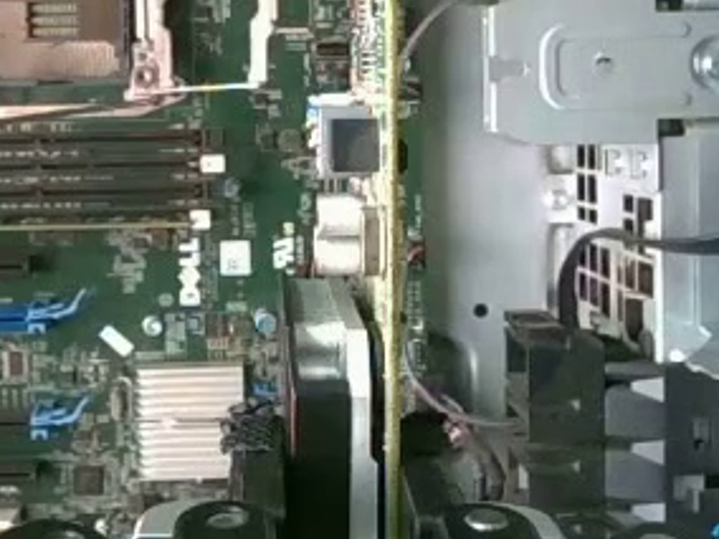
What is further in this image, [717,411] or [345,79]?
[345,79]

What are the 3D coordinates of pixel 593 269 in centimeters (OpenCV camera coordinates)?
(9.0, -0.1, 39.5)

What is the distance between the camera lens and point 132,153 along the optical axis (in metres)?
0.38

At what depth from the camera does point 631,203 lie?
0.35 metres

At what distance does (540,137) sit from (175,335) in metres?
0.17

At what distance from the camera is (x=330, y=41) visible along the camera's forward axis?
37.6 cm

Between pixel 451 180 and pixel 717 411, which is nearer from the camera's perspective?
pixel 717 411

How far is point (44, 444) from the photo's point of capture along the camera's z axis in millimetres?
397

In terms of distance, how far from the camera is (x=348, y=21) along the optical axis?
0.38m

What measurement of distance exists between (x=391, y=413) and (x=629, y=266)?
0.23 meters

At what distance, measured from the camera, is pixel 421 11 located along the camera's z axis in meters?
0.39

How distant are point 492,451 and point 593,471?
76 millimetres

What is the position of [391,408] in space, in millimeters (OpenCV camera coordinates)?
(4, 19, 140)

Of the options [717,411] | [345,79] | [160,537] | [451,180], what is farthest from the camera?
[451,180]

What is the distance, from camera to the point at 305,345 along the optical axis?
144mm

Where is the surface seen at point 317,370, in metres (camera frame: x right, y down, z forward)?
(-0.006, 0.014, 0.140)

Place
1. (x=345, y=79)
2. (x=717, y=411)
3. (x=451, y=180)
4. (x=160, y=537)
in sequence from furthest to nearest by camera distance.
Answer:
(x=451, y=180), (x=345, y=79), (x=717, y=411), (x=160, y=537)

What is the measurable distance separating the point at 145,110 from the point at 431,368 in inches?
6.09

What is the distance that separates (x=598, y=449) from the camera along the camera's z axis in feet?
1.10

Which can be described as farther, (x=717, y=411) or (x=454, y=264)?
(x=454, y=264)

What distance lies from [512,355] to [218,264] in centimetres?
11.9

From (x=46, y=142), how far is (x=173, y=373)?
10.2cm

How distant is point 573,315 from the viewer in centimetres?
38.9
